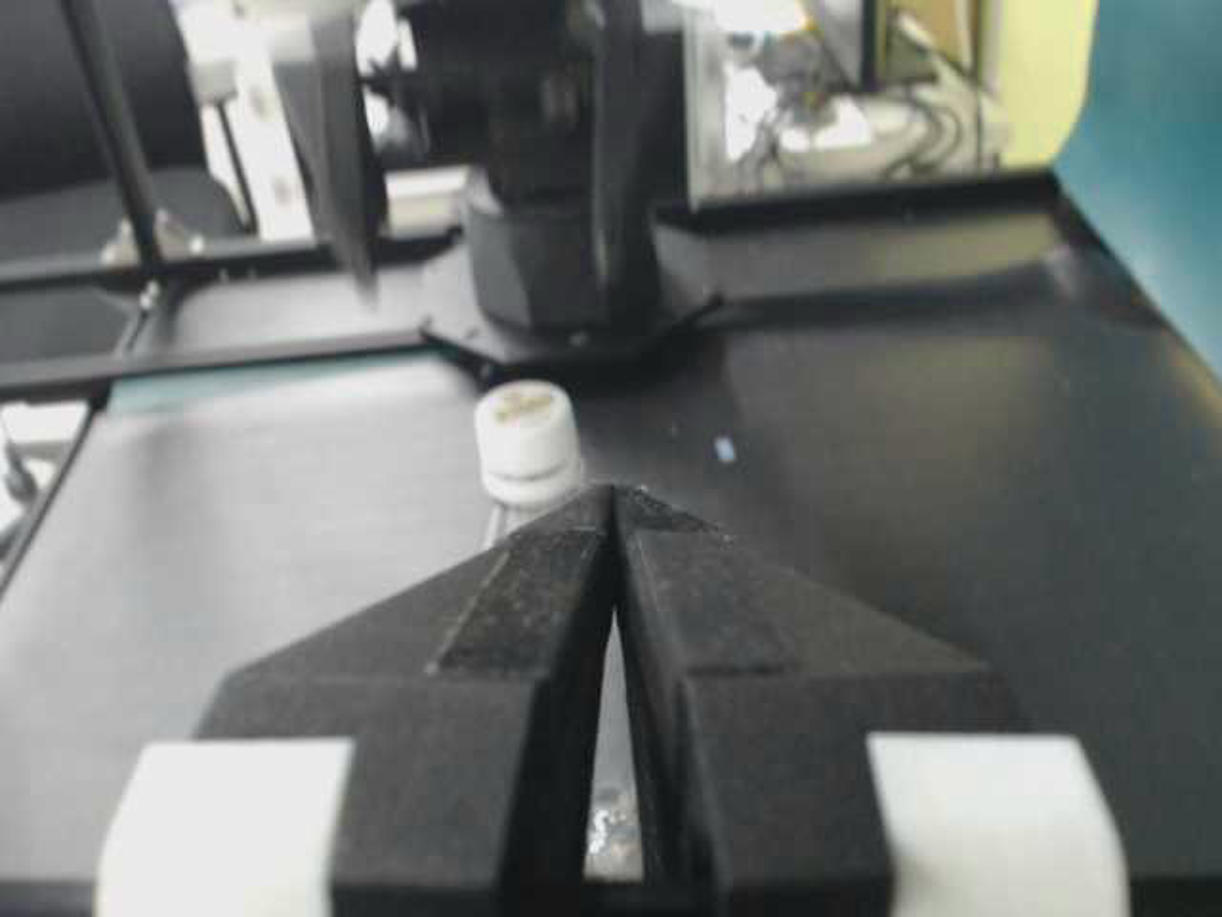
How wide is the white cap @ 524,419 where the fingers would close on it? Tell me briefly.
Just about 3.1 cm.

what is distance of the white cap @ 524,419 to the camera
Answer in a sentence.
The camera is 38.0 cm from the white cap @ 524,419.

